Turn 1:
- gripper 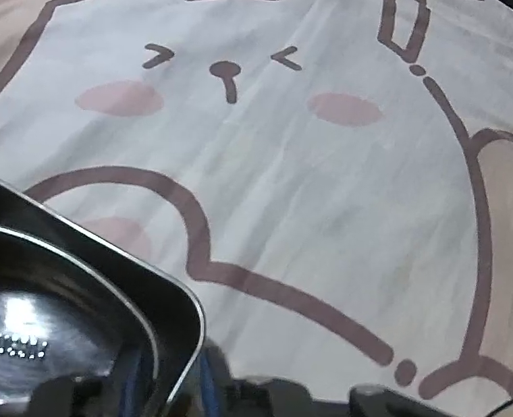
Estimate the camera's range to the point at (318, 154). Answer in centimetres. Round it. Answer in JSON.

{"answer_cm": 30}

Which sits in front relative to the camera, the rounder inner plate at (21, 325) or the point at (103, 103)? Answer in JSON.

{"answer": "rounder inner plate at (21, 325)"}

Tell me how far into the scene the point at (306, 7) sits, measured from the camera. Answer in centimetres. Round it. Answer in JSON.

{"answer_cm": 38}

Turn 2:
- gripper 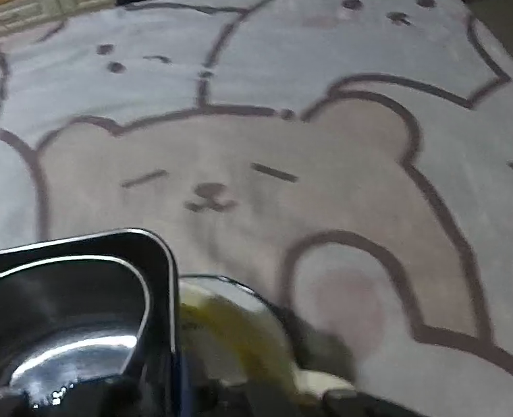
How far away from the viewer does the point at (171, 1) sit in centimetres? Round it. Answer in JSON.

{"answer_cm": 57}

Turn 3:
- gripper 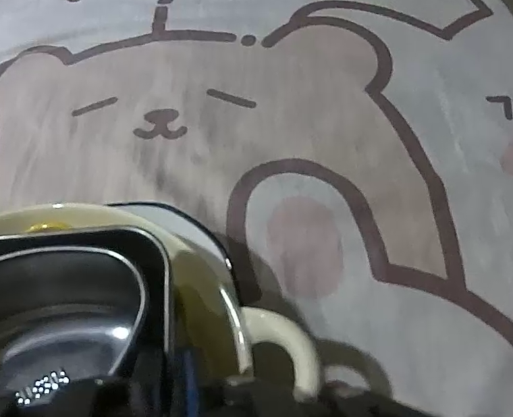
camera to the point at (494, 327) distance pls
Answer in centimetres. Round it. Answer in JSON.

{"answer_cm": 26}

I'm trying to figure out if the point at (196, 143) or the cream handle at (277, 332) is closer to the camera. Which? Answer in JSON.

{"answer": "cream handle at (277, 332)"}

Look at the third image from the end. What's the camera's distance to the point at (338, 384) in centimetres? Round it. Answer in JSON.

{"answer_cm": 23}

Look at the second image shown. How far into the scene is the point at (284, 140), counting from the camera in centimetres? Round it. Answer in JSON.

{"answer_cm": 40}

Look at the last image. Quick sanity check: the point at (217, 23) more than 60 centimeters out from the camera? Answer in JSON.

{"answer": false}

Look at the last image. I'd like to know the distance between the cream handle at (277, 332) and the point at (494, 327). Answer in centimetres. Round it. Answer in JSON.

{"answer_cm": 14}

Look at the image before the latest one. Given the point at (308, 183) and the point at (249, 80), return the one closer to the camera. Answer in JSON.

{"answer": "point at (308, 183)"}

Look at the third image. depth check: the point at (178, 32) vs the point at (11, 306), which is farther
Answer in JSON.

{"answer": "point at (178, 32)"}

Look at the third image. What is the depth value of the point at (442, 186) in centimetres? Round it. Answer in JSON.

{"answer_cm": 31}

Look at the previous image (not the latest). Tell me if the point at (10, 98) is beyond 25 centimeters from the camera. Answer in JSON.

{"answer": true}

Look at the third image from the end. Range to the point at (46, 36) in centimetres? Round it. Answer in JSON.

{"answer_cm": 31}

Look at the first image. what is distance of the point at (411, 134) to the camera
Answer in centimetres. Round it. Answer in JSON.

{"answer_cm": 33}

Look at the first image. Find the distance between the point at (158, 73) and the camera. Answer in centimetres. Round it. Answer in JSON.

{"answer_cm": 31}

